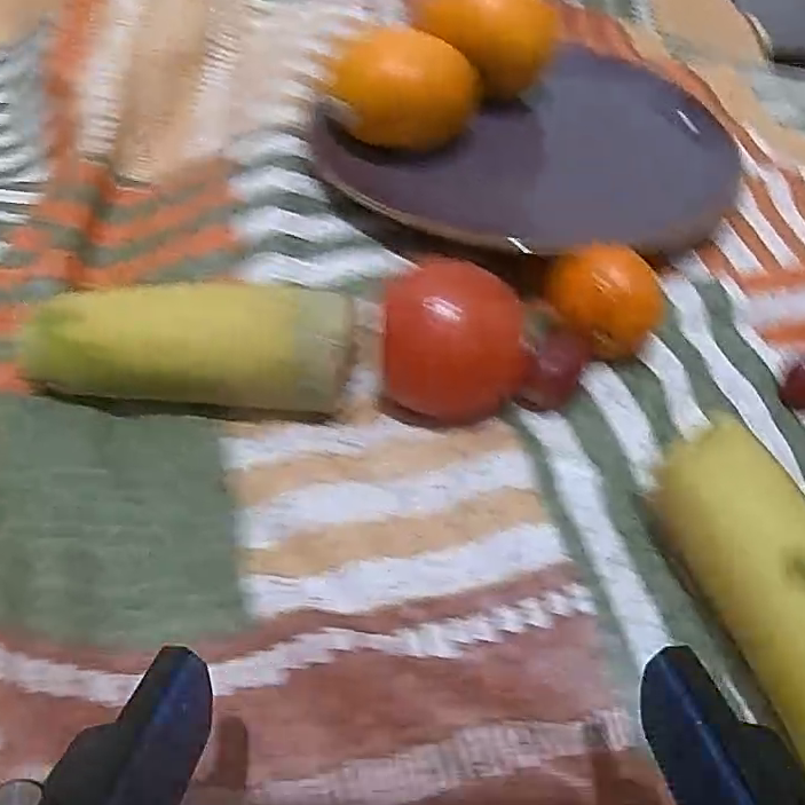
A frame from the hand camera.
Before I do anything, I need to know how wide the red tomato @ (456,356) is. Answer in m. around 0.041 m
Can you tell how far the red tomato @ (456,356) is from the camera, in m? around 0.193 m
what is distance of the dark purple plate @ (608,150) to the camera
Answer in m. around 0.292 m
